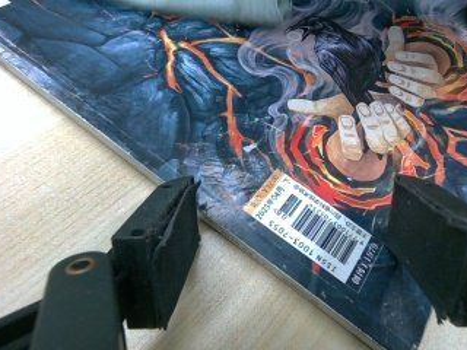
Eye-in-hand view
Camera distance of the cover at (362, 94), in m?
~0.133 m
